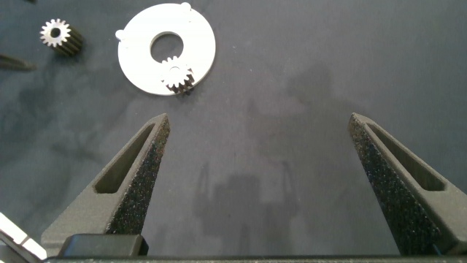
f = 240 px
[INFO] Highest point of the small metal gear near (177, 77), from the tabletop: 3.4 centimeters
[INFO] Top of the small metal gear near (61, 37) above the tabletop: 2.6 centimeters
